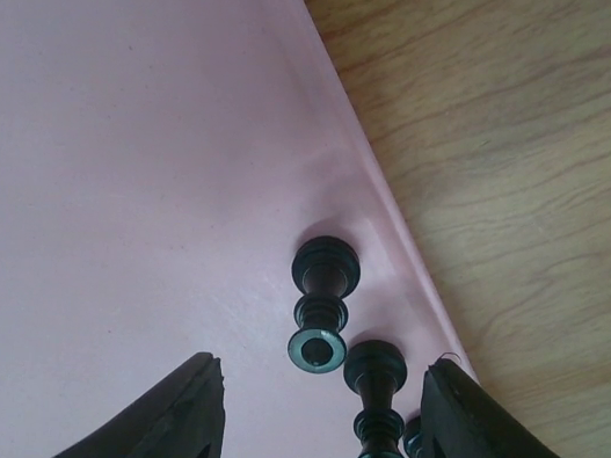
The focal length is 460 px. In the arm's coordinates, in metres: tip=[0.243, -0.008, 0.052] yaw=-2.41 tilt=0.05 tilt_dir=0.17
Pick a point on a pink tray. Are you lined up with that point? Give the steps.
Pink tray: at (157, 135)
Spot straight below the gripper: (327, 372)
Gap right in the picture ≈ -0.046 m
Gap up in the picture ≈ 0.043 m
Picture right, in the arm's axes = (cos(yaw), sin(yaw)) = (cos(-2.41), sin(-2.41)) = (-0.744, -0.668)
Picture up, in the arm's axes = (-sin(yaw), cos(yaw)) = (0.668, -0.744)
Move = gap right × picture right + gap up × picture up = -0.046 × (-0.744, -0.668) + 0.043 × (0.668, -0.744) = (0.063, -0.001) m
Goal = tip + move = (0.243, -0.008) + (0.063, -0.001) = (0.306, -0.009) m
Length of the move = √(0.063² + (-0.001)²) = 0.063 m
Lined up (within 0.02 m)? 0.063 ≥ 0.02, so no
